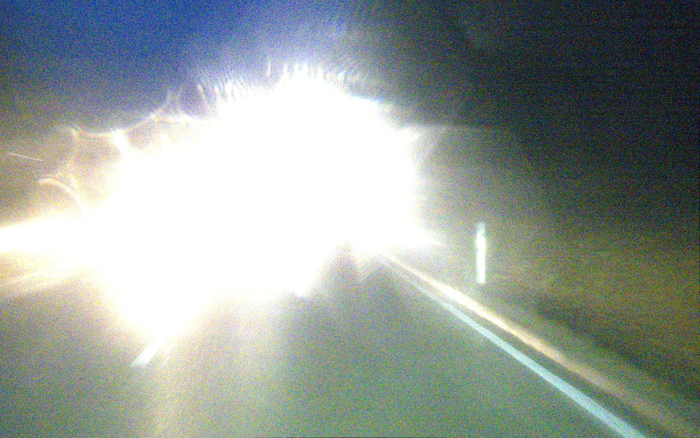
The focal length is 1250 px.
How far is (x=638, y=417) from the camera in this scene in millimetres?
8675

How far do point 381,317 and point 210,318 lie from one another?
7.07ft

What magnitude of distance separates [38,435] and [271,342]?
477 centimetres

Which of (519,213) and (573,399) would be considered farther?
(519,213)

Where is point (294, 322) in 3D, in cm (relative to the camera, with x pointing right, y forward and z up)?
(-65, 1515, -130)

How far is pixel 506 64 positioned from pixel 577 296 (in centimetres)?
2281

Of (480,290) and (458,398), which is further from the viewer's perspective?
(480,290)

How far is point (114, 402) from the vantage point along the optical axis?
29.9 feet

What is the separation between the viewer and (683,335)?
12.8 m

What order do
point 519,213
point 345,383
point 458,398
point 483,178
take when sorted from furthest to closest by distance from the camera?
point 483,178
point 519,213
point 345,383
point 458,398

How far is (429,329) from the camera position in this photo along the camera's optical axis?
14.2 m

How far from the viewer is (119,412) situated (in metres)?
8.79

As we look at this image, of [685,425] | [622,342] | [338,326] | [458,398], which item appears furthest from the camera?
[338,326]

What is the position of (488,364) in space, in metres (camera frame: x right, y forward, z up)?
(1.29, 11.42, -1.36)

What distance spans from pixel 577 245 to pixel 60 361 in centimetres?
1169

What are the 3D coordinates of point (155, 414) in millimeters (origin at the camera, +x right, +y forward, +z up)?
(-1331, 8660, -1374)

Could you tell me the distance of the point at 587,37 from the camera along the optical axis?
29141 mm

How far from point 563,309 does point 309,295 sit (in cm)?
405

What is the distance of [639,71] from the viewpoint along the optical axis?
2450cm

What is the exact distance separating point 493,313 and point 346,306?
6.61 ft

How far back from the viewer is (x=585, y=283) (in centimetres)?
1811

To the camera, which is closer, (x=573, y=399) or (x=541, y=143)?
(x=573, y=399)

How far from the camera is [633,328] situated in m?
13.9
